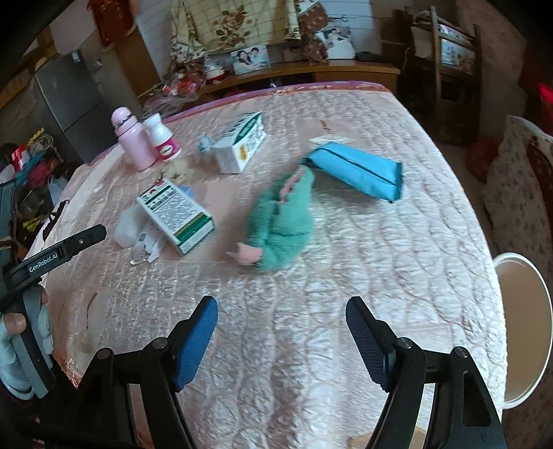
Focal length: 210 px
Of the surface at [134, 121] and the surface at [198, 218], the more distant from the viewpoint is the surface at [134, 121].
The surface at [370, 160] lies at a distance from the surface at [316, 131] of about 15.7cm.
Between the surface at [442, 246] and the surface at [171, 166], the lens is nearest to the surface at [442, 246].
